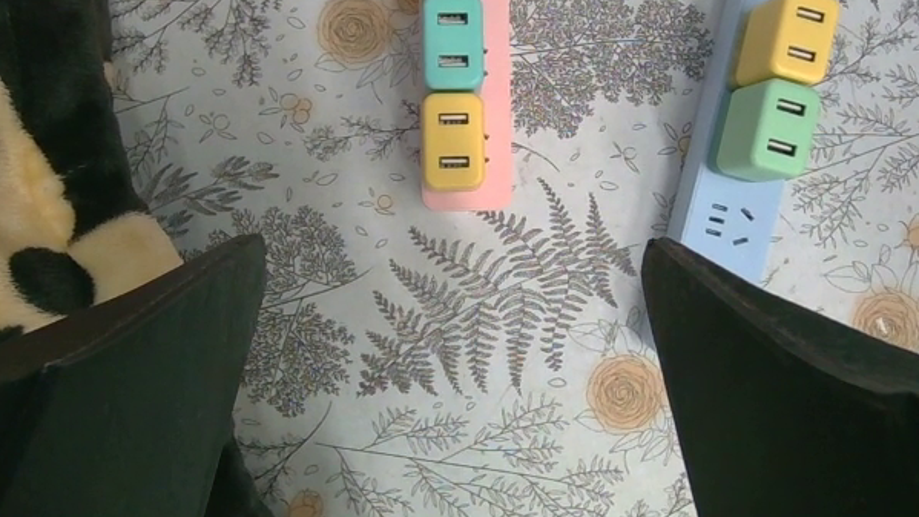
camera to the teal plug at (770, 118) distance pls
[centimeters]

27.9 centimeters

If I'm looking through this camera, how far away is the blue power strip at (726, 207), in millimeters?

322 millimeters

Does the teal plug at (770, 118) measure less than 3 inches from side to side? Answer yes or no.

Yes

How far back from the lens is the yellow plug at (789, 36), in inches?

11.1 inches

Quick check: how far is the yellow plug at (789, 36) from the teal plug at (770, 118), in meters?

0.037 meters

